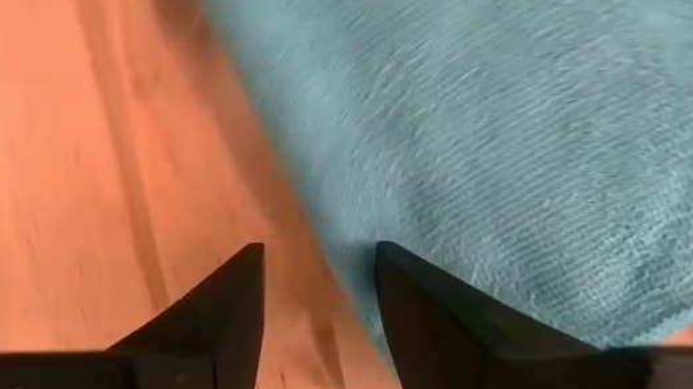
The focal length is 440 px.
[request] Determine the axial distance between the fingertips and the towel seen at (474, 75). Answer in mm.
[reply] 10 mm
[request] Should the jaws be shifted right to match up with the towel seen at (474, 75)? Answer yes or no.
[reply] yes
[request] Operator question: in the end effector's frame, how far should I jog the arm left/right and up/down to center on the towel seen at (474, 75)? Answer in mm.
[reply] right 35 mm; up 44 mm
